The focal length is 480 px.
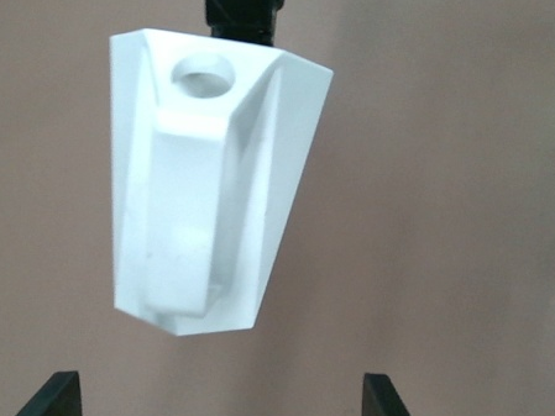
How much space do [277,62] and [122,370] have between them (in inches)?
19.37

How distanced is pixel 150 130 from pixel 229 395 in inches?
18.43

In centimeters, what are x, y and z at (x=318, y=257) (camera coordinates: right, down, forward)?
(5.4, 6.6, 64.4)

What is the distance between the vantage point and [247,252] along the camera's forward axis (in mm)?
240

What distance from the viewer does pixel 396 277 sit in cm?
64.5

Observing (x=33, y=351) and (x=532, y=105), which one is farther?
(x=532, y=105)

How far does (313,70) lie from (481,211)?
0.492 meters

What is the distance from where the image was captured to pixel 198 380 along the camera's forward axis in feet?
1.948

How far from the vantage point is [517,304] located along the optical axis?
648 millimetres

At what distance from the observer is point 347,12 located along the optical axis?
742 millimetres

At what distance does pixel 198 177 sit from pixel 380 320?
1.579ft

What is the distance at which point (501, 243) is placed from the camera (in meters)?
0.668

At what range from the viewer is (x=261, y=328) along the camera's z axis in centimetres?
61.5

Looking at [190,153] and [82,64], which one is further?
[82,64]

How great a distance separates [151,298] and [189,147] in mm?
73

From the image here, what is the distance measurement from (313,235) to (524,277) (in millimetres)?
290

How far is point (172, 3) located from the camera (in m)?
0.726

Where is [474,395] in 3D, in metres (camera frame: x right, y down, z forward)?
(0.249, 0.239, 0.614)

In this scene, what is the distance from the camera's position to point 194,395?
58.9cm

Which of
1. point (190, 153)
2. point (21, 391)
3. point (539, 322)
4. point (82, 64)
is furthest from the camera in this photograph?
point (82, 64)

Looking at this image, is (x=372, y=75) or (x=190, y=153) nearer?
(x=190, y=153)

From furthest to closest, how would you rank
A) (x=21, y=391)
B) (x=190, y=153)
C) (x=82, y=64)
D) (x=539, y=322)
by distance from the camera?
(x=82, y=64), (x=539, y=322), (x=21, y=391), (x=190, y=153)

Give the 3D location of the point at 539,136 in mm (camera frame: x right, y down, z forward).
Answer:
(378, -103, 712)
